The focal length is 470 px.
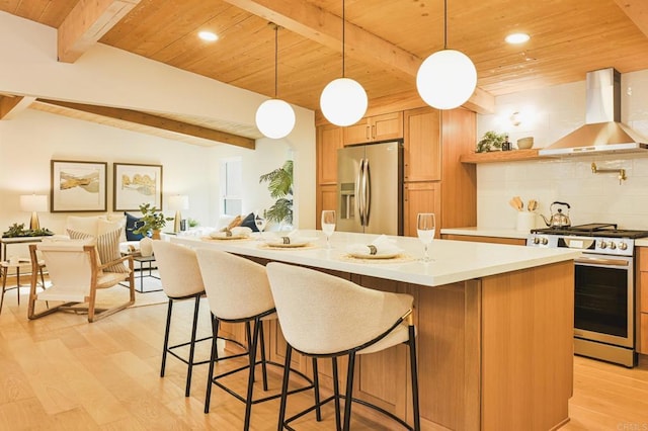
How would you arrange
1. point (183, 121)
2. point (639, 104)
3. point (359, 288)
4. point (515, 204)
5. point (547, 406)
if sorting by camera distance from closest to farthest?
point (359, 288), point (547, 406), point (639, 104), point (515, 204), point (183, 121)

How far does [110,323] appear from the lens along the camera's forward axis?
447 cm

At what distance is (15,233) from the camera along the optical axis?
245 inches

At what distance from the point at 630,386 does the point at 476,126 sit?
2.94m

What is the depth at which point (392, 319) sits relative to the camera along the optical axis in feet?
6.03

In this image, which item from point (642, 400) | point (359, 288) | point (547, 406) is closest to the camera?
point (359, 288)

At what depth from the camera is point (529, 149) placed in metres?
4.41

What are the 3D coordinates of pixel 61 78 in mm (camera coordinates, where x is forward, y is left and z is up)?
(4199, 2361, 1233)

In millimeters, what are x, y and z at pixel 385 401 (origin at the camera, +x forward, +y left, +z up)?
(2338, -306, -929)

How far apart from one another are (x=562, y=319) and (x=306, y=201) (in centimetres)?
397

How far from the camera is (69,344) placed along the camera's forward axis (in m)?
3.79

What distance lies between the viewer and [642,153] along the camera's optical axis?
3871 mm

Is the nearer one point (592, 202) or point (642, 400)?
point (642, 400)

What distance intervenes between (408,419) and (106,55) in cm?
416

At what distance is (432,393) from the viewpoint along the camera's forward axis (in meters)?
2.12

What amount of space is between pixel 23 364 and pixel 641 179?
500 centimetres

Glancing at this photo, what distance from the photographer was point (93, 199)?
823cm

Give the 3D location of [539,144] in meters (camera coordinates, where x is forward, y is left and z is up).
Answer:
(4.54, -2.09, 0.69)

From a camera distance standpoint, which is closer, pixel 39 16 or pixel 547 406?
pixel 547 406

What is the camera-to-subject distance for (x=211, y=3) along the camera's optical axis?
3.49 m

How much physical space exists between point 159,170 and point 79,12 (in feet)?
18.0

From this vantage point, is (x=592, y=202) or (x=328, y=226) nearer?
(x=328, y=226)

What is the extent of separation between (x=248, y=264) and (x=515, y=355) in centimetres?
127
